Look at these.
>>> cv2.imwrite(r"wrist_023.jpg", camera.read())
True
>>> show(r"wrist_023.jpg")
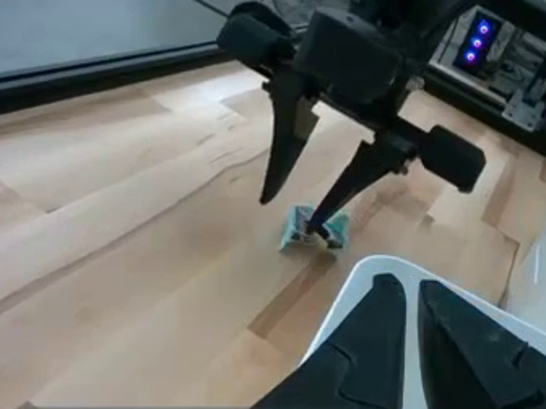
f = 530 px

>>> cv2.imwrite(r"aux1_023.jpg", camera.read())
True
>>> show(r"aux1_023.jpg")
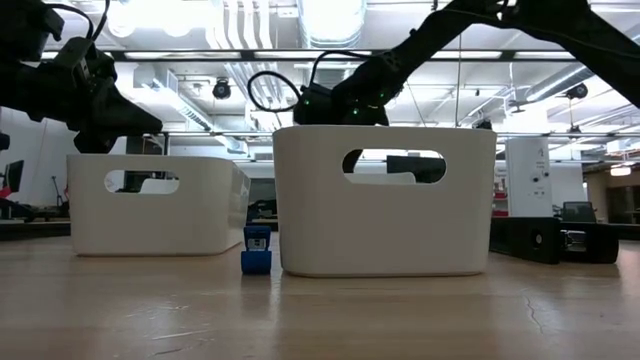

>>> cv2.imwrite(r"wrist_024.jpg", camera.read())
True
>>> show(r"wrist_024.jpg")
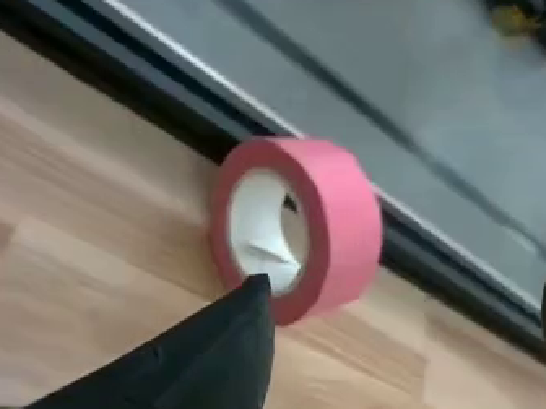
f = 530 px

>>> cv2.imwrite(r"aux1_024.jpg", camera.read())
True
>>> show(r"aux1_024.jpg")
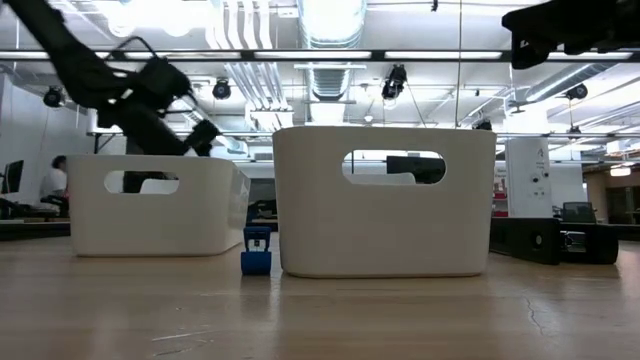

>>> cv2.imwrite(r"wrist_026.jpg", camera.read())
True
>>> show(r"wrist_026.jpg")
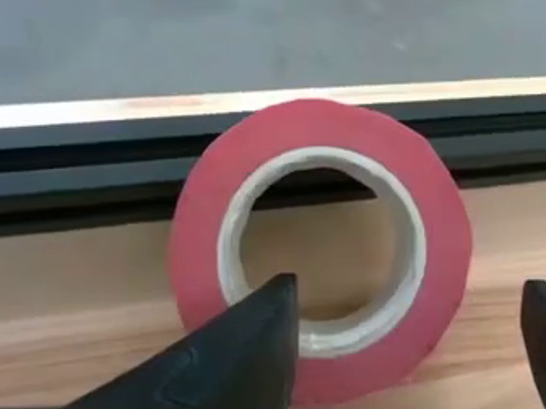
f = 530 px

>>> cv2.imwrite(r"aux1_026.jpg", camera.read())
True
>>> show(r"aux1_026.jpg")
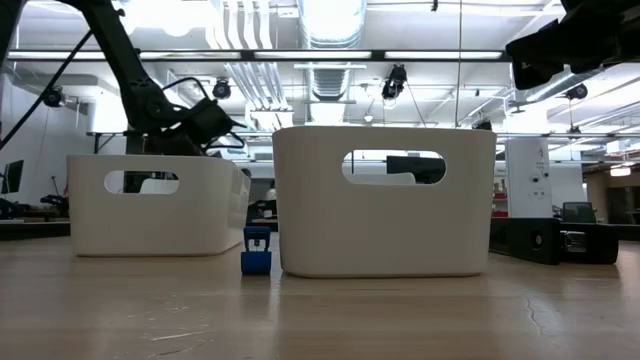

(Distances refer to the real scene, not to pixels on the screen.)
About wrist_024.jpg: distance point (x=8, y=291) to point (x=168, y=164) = 8.3 cm
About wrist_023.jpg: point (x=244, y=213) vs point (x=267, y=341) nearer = Point (x=267, y=341)
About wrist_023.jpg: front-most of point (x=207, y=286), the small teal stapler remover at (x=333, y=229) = Point (x=207, y=286)
